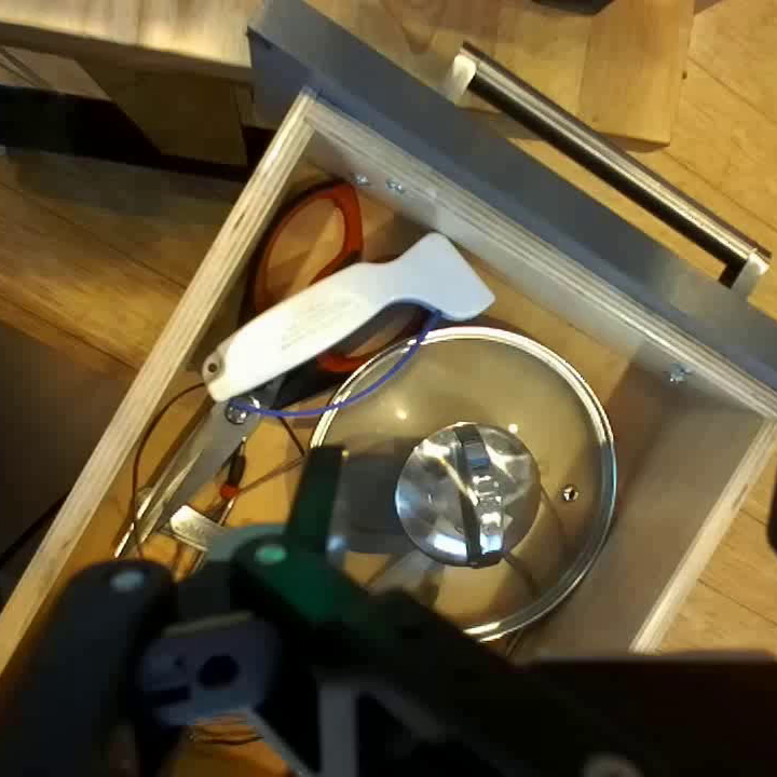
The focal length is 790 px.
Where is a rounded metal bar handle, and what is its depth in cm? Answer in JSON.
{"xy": [613, 161], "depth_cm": 34.7}
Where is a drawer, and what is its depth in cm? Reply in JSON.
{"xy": [683, 487], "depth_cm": 40.7}
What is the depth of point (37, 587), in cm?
32.6
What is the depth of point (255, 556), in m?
0.114
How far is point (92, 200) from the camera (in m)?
1.106
